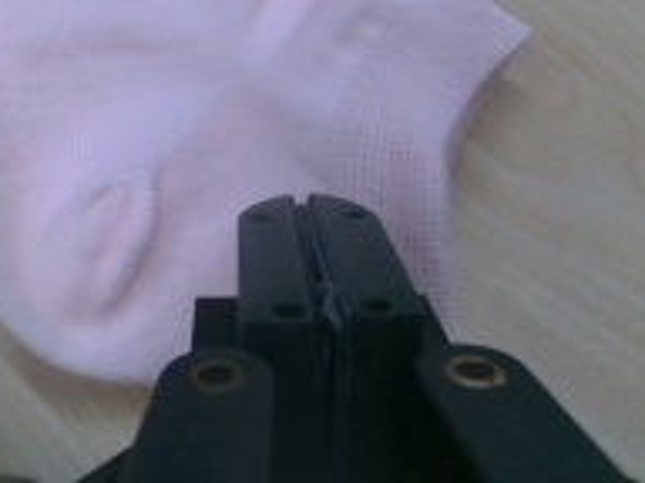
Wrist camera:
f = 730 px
Along the viewing direction, how far away is the spot at pixel 179,92?
=> ~11.4 centimeters
Tell me how much more distant the spot at pixel 579,266 is than the spot at pixel 58,306.
=> ~2.8 centimeters
Compute the depth of the sock near 146,65 in camera coordinates.
=> ~11.8 centimeters
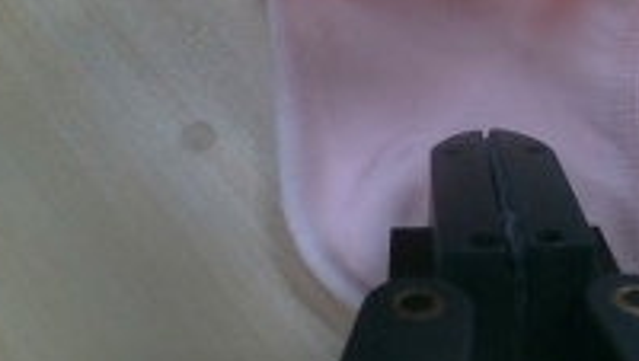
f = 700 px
Along the viewing direction, how far away is the pink sock near 515,55?
=> ~11.3 centimeters
Compute the depth of the spot at pixel 250,145 in camera coordinates.
=> ~12.6 centimeters
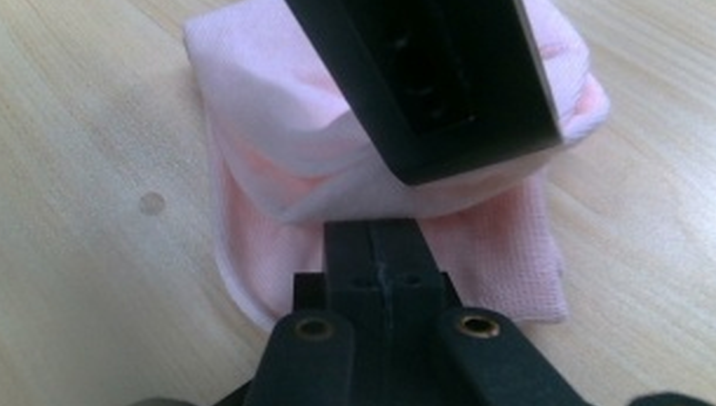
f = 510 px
Along the viewing direction, how far away is the pink cloth near 280,134?
=> ~10.8 centimeters
Compute the depth of the spot at pixel 365,50 in camera coordinates.
=> ~7.4 centimeters
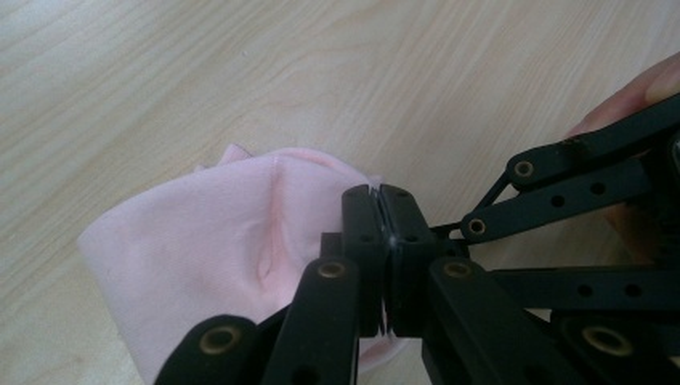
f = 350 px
Along the viewing direction, how far away is the table near 241,79?
=> ~16.3 centimeters
Compute the depth of the pink cloth near 209,257 in camera coordinates.
=> ~12.0 centimeters
